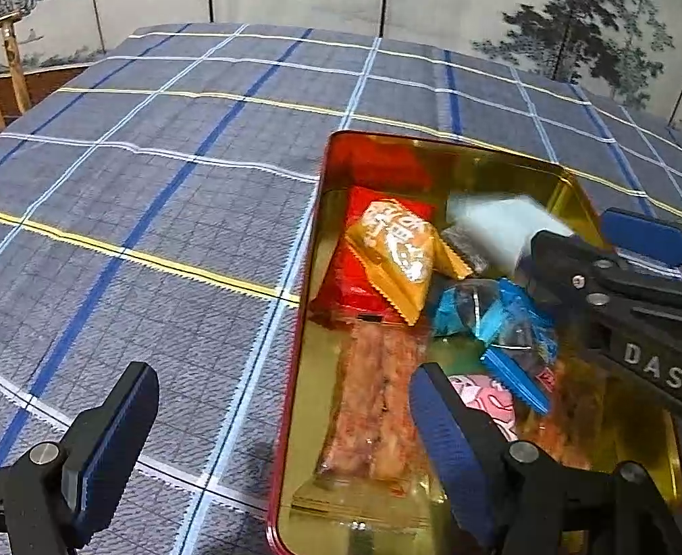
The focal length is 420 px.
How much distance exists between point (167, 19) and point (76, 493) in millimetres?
1367

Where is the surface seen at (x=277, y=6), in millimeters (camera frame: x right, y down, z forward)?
(-154, -745, 961)

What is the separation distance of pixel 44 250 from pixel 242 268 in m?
0.141

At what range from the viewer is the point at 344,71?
439mm

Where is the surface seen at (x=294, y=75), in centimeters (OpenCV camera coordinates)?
(-4.8, -22.5, 42.3)

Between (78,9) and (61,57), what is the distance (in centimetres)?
24.3

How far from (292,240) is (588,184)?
291 millimetres

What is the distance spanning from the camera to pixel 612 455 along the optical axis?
169 mm

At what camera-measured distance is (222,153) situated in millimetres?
312

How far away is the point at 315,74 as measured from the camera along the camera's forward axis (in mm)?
429

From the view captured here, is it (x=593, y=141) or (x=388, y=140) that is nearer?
(x=388, y=140)

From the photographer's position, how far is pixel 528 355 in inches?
6.56

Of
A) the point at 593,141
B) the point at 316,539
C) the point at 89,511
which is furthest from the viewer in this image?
the point at 593,141

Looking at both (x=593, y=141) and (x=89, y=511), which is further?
(x=593, y=141)

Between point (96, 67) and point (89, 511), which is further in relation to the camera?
point (96, 67)

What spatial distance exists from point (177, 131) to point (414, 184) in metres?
0.210

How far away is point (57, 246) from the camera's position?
0.230 meters

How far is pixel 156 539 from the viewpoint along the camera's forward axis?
13.5cm

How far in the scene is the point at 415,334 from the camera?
0.197m

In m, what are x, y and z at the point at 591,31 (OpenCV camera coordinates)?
(0.701, -0.633, 0.821)

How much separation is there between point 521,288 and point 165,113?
0.343m

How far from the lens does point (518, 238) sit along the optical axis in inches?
7.95

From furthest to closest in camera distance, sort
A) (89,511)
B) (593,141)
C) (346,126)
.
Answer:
(593,141), (346,126), (89,511)
